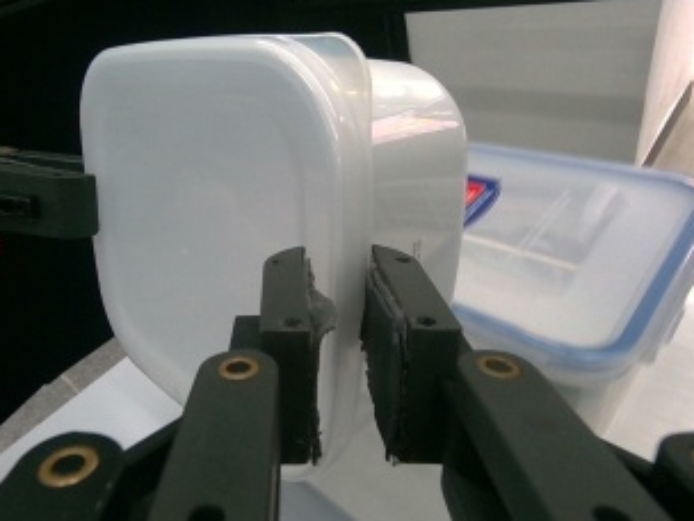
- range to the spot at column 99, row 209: 18.3 centimetres
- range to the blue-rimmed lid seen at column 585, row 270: 19.3 centimetres
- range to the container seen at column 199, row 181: 14.9 centimetres
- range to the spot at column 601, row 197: 22.6 centimetres
